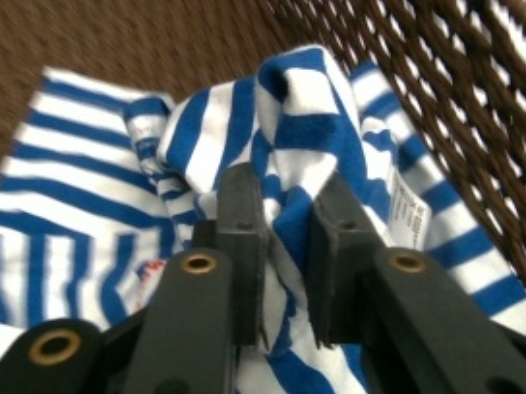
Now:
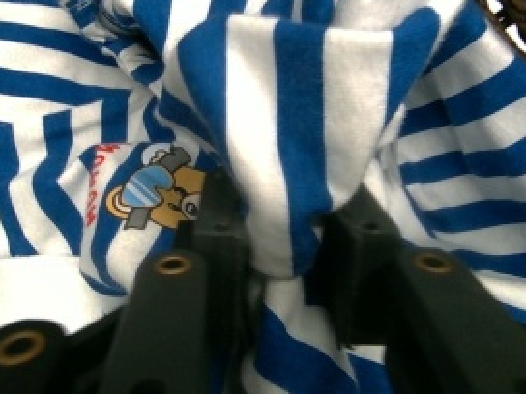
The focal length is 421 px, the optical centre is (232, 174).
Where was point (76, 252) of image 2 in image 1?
hidden
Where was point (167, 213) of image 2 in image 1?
hidden
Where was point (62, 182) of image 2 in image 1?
[119, 290]
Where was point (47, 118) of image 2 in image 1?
[118, 236]
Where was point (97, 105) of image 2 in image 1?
[158, 226]
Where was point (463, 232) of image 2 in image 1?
hidden
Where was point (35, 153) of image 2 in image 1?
[104, 262]
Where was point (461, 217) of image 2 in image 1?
hidden
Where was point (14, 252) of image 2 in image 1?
hidden
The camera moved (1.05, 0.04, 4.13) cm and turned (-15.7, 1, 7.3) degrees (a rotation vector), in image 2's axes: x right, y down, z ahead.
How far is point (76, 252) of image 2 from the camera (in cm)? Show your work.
In image 1: hidden, so can't triangulate
Depth ≈ 13.0 cm
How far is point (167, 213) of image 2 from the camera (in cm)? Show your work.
In image 1: hidden, so can't triangulate
Depth ≈ 11.6 cm
